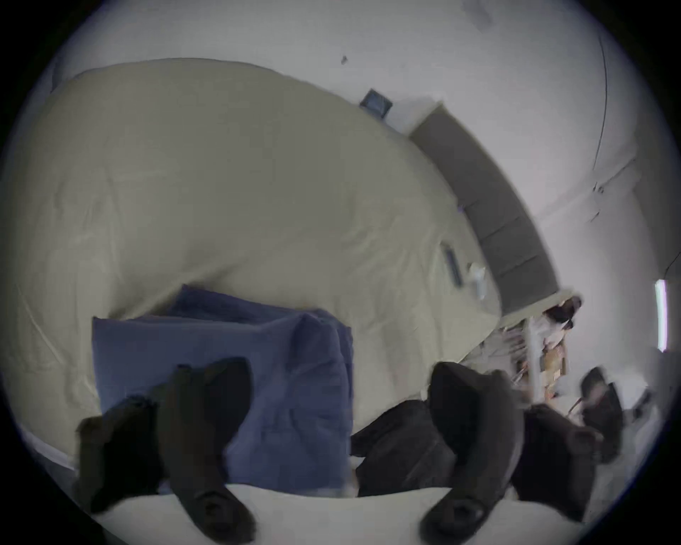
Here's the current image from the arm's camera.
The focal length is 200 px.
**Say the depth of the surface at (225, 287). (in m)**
0.179 m

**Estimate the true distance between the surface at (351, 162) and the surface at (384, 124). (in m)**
0.708 m

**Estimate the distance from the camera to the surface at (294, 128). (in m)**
0.362 m

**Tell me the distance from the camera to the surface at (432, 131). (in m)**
0.872 m

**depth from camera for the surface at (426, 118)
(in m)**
0.891 m

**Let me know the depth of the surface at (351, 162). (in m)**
0.424 m

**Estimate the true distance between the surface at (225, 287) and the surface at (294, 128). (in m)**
0.378 m

